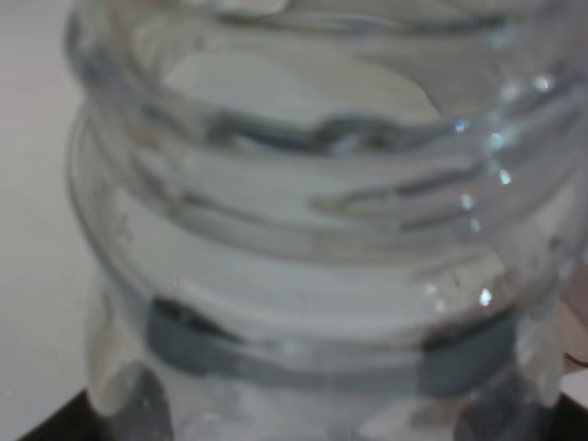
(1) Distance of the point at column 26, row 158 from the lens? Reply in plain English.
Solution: The camera is separated from the point at column 26, row 158 by 293 millimeters.
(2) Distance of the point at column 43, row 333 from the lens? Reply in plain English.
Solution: The camera is separated from the point at column 43, row 333 by 262 millimeters.
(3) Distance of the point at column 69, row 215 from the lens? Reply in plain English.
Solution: The camera is separated from the point at column 69, row 215 by 290 millimeters.
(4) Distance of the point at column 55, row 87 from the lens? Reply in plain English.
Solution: The camera is separated from the point at column 55, row 87 by 319 millimeters.
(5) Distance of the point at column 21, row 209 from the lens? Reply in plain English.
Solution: The camera is separated from the point at column 21, row 209 by 279 millimeters.
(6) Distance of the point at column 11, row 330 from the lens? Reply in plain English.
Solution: The camera is separated from the point at column 11, row 330 by 254 millimeters.
